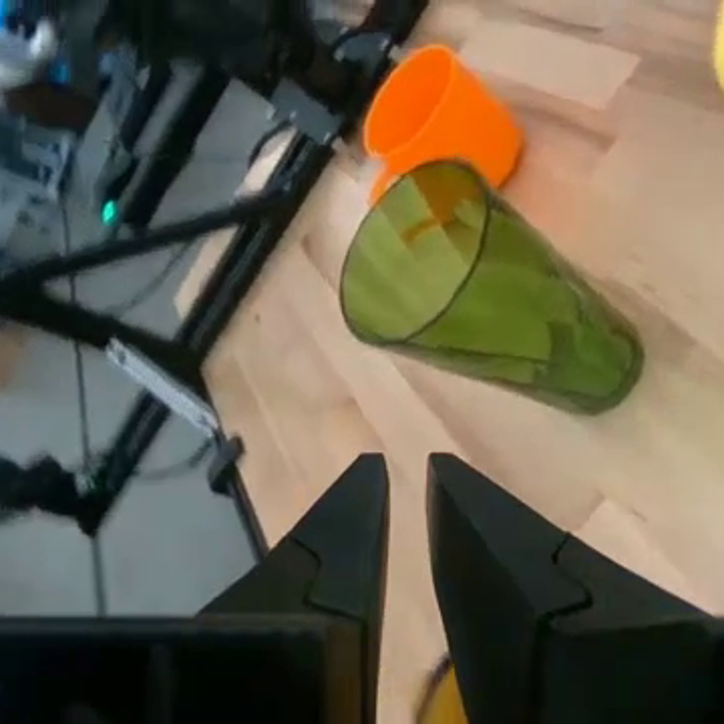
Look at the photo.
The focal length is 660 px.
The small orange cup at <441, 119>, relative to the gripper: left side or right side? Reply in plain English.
Relative to the gripper, the small orange cup at <441, 119> is on the right.

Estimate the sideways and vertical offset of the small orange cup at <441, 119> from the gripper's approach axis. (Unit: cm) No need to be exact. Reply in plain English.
In gripper coordinates, pointing the fingers straight at the small orange cup at <441, 119> calls for a shift of 4 cm to the right and 6 cm up.

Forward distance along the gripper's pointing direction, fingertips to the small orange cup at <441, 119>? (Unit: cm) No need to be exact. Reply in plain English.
Counting only the direction the gripper points, the small orange cup at <441, 119> is ahead of the jaw tips by 37 cm.

